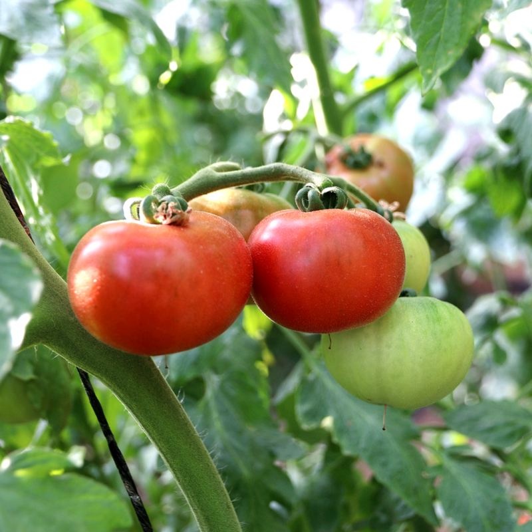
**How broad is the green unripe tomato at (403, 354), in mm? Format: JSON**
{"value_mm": 63}

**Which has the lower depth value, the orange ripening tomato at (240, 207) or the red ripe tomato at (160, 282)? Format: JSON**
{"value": "red ripe tomato"}

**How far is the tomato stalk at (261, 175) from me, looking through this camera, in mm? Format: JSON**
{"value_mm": 465}

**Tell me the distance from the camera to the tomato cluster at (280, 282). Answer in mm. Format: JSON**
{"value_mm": 443}

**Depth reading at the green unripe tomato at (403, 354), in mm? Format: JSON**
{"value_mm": 472}

